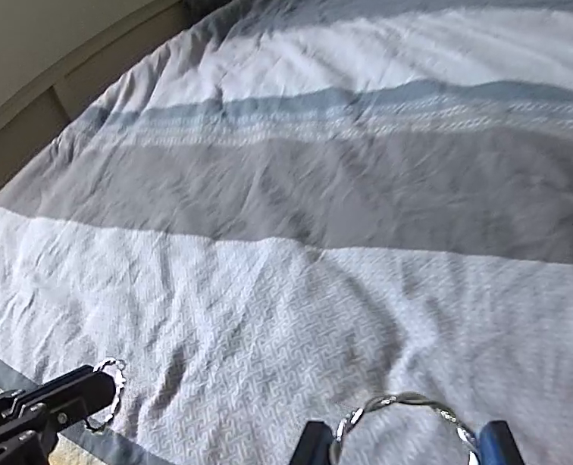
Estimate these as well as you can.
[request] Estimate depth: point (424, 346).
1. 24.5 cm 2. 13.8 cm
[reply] 1.
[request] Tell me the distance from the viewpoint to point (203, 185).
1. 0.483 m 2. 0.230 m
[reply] 1.
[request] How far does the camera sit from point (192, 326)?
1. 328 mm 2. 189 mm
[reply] 1.
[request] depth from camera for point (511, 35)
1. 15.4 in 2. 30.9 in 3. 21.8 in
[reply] 3.
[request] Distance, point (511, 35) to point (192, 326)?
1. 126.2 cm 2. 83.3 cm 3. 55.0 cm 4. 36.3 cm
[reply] 3.
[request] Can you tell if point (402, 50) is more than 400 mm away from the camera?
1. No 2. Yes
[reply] 2.
